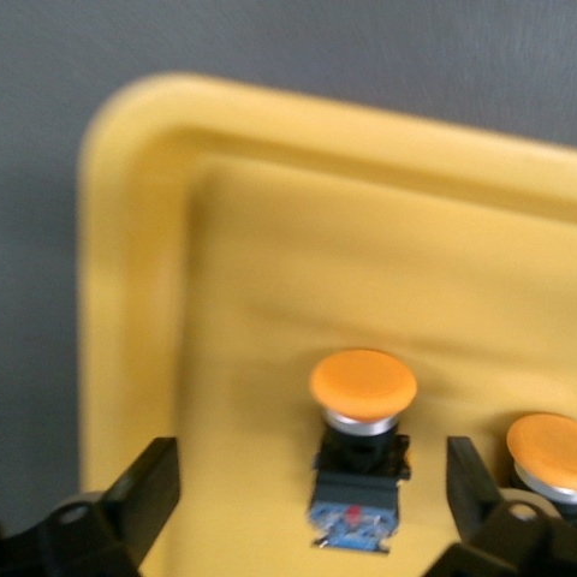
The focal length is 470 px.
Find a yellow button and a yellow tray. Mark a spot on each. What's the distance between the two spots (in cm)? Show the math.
Yellow button: at (367, 385), depth: about 16.8 cm
Yellow tray: at (267, 231), depth: about 17.9 cm
Difference in the image plane: about 6.8 cm
Depth difference = 17.9 - 16.8 = 1.1 cm
Distance = sqrt(difference in the image plane^2 + depth difference^2) = sqrt(6.8^2 + 1.1^2) = 6.9 cm
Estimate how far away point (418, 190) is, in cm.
16.8
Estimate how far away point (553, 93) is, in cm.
15.6
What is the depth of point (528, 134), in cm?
16.1
